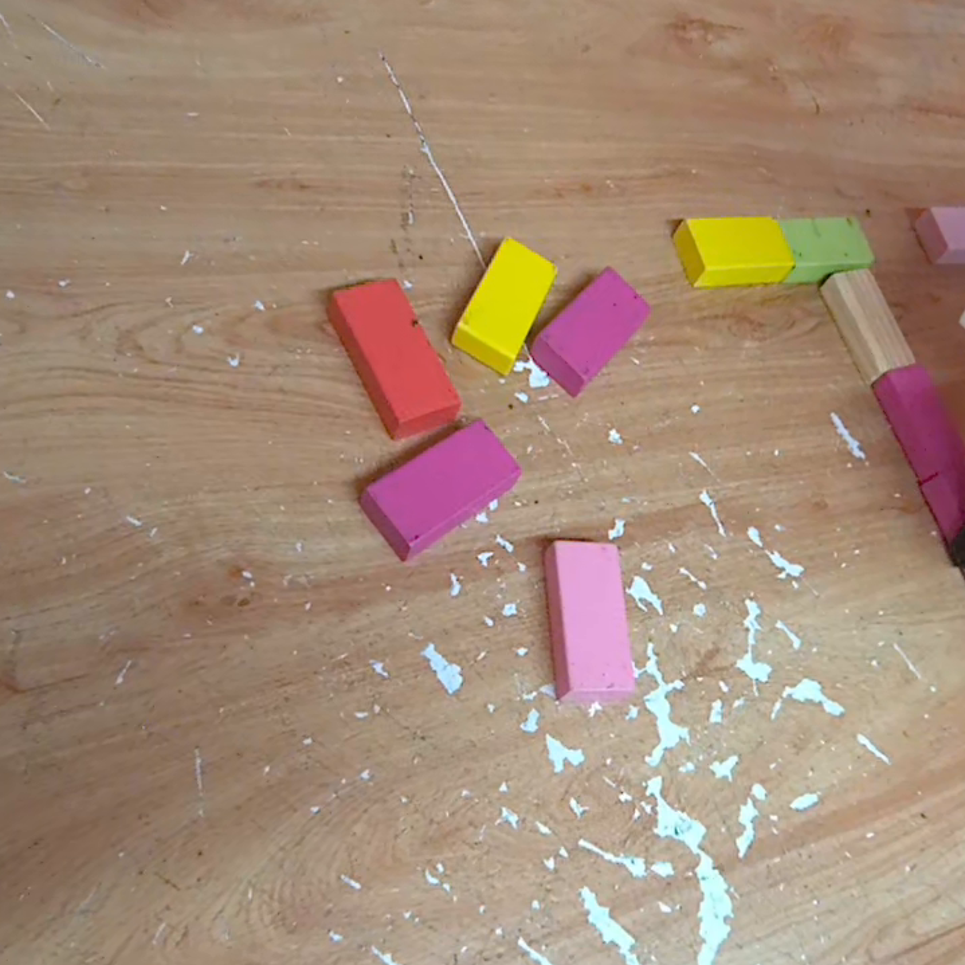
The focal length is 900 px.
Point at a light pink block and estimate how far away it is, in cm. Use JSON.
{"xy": [584, 569], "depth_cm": 36.7}
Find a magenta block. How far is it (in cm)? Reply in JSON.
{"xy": [601, 317], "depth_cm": 41.2}
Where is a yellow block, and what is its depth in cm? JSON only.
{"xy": [512, 289], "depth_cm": 40.0}
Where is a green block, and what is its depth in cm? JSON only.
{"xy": [826, 244], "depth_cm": 49.4}
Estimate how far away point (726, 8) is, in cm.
55.7
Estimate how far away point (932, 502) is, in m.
0.475
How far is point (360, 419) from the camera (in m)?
0.365
